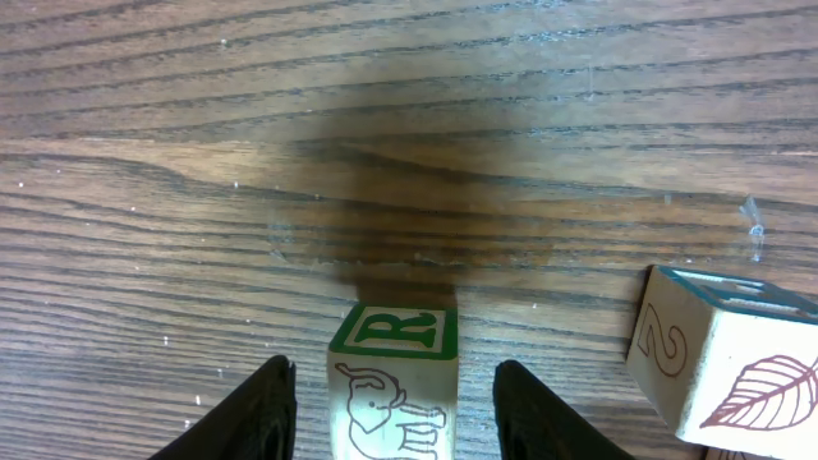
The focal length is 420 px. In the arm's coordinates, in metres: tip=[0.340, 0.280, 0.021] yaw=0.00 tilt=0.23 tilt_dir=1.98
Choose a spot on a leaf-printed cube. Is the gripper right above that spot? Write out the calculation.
Leaf-printed cube: pixel (722, 357)
Going straight down, the gripper lands at: (404, 380)
Gap right in the image ≈ 0.064 m
Gap up in the image ≈ 0.012 m
Image right, in the arm's axes = (cos(yaw), sin(yaw)) = (cos(0.00), sin(0.00)) = (1.000, 0.000)
Image up, in the arm's axes = (-sin(yaw), cos(yaw)) = (0.000, 1.000)
Move = gap right × image right + gap up × image up = 0.064 × (1.000, 0.000) + 0.012 × (0.000, 1.000) = (0.064, 0.012) m
New position = tip + move = (0.340, 0.280) + (0.064, 0.012) = (0.404, 0.292) m
Distance to move = √(0.064² + 0.012²) = 0.065 m
Lined up (within 0.02 m)? 0.065 ≥ 0.02, so no
